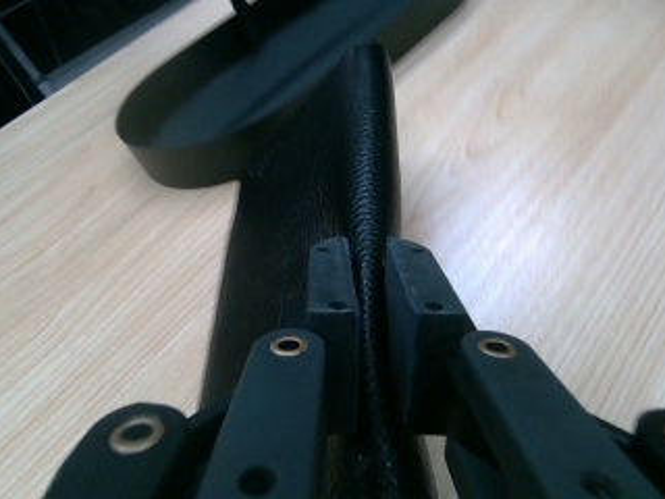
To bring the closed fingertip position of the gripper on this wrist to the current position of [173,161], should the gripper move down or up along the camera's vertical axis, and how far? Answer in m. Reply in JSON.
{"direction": "up", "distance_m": 0.058}

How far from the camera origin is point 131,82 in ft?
1.391

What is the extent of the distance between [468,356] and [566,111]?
7.71 inches

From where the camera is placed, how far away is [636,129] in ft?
0.654

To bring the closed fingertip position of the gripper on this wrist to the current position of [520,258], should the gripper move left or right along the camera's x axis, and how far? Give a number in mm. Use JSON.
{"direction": "right", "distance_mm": 65}

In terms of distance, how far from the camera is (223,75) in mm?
363

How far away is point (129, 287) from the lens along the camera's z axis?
23.0 cm

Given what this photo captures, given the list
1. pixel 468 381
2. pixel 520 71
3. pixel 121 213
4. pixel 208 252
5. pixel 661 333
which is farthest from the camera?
pixel 121 213

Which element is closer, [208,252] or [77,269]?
[208,252]

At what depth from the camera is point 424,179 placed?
21.9 centimetres

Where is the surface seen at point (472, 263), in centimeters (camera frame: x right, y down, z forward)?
(5.5, 0.5, 17.9)

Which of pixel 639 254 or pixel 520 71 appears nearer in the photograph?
pixel 639 254

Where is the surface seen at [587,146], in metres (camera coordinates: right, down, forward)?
(0.113, -0.046, 0.201)

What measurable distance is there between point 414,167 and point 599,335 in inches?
4.52

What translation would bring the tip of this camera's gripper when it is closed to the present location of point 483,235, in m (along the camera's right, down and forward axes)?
(0.055, -0.013, 0.073)

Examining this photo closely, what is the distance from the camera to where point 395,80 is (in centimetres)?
28.6

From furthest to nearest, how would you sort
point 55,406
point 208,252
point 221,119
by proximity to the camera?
point 221,119 → point 208,252 → point 55,406

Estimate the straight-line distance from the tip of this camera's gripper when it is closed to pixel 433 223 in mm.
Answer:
95

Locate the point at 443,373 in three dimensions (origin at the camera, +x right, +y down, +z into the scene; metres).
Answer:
(0.019, 0.021, 0.078)

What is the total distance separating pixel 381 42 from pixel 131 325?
8.56 inches

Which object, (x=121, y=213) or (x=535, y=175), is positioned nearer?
(x=535, y=175)

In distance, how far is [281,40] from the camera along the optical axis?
1.233ft

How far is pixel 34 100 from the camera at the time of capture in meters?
1.512

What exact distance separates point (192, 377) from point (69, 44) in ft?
5.947

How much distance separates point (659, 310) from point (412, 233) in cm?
9.2

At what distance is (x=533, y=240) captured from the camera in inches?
7.02

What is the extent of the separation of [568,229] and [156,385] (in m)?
0.177
